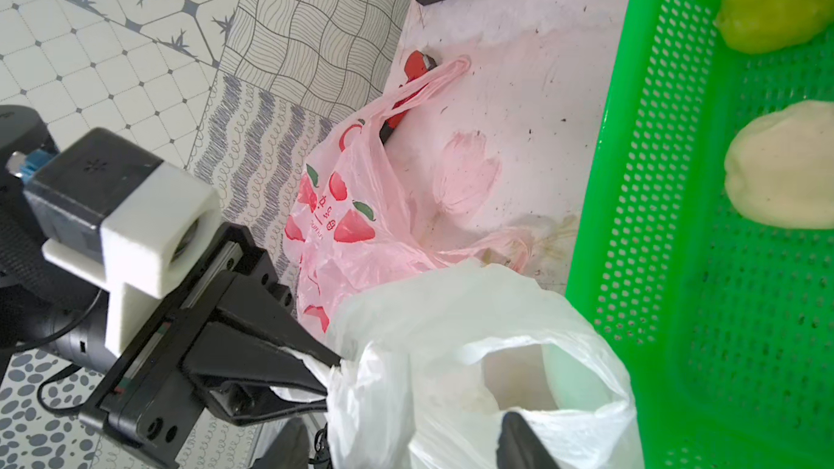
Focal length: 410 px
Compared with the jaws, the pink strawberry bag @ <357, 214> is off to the left.
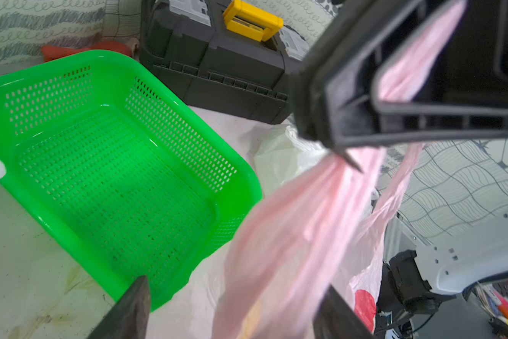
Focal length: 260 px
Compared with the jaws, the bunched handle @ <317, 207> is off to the right.
